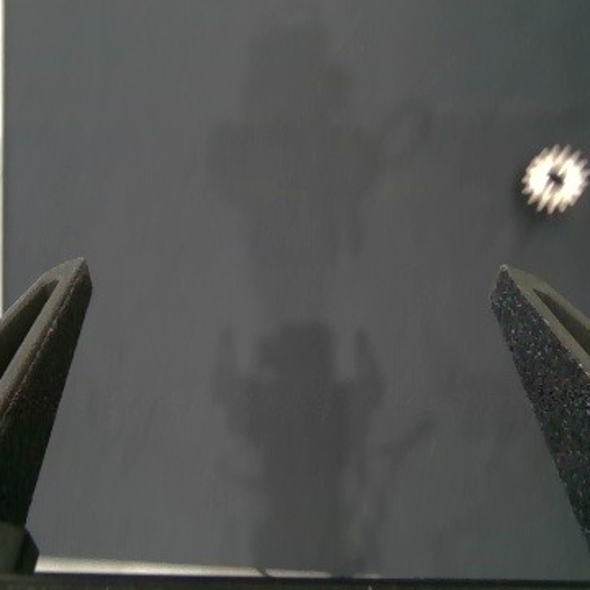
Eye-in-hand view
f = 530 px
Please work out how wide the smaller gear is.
4.7 cm.

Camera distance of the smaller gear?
38.8 cm.

